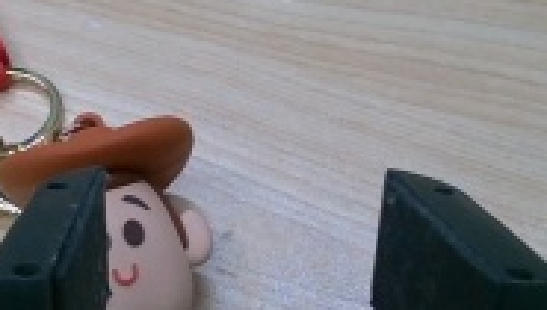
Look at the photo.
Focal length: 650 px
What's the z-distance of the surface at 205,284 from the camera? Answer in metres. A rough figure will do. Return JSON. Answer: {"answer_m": 0.13}
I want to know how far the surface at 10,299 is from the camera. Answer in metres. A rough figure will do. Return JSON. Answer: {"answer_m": 0.07}
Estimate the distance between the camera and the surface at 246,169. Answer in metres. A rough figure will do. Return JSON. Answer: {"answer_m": 0.15}
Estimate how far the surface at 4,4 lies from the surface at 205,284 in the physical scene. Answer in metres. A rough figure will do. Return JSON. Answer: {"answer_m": 0.11}
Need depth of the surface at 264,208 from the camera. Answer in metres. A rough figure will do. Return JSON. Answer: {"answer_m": 0.15}
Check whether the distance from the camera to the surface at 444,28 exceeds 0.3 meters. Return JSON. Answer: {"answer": false}
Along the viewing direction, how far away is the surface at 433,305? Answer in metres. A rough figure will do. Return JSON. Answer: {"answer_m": 0.09}
